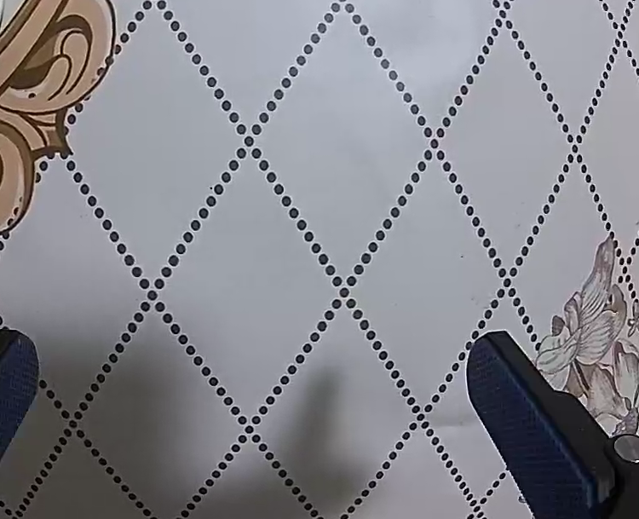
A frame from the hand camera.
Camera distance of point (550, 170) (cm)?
20.1 centimetres.

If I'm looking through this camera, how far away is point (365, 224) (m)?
0.189 metres.

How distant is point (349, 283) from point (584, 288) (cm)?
10.9 centimetres.

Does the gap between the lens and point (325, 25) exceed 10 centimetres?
Yes.

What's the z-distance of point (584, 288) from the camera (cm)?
21.2 centimetres.

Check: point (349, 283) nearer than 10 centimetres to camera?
No.

